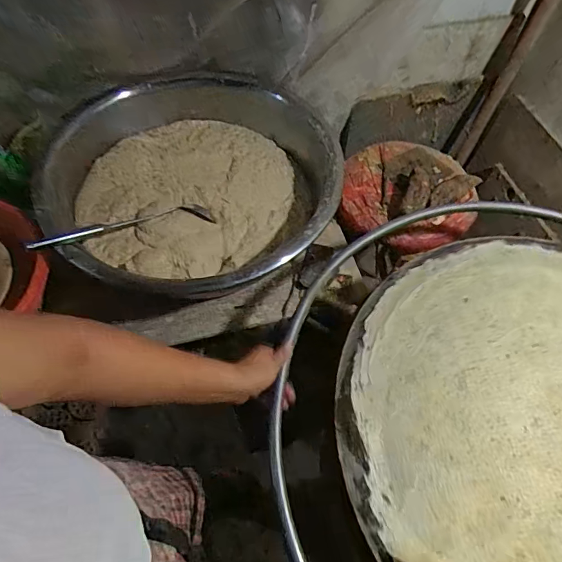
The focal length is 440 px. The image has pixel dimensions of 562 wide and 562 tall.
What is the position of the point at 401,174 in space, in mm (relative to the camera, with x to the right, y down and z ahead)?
(281, -248, 1017)

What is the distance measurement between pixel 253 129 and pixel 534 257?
696 millimetres

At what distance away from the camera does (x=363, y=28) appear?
95.7 centimetres

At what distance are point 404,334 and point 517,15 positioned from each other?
0.955 meters

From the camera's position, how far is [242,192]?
39.92 inches

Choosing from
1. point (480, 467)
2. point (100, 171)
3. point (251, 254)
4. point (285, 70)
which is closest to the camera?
point (480, 467)

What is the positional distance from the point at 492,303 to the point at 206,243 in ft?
1.754

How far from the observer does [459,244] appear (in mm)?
759

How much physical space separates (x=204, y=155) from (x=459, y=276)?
644 mm

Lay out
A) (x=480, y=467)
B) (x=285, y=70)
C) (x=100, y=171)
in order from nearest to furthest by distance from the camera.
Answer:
1. (x=480, y=467)
2. (x=100, y=171)
3. (x=285, y=70)

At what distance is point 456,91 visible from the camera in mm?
1228

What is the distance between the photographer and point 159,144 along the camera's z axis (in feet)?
3.451

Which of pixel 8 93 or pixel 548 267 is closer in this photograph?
pixel 548 267

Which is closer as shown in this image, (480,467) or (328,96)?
(480,467)

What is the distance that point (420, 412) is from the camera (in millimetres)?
595

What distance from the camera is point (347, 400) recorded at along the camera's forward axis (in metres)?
0.597

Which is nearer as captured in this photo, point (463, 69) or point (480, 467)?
point (480, 467)

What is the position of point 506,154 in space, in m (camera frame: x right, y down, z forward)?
(0.671, -0.376, 1.299)

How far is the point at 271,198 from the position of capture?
986mm

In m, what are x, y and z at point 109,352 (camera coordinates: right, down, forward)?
(-0.168, 0.070, 0.428)

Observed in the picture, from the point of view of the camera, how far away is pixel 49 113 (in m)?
1.044

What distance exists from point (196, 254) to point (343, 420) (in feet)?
1.401

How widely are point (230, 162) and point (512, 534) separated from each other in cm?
86.2
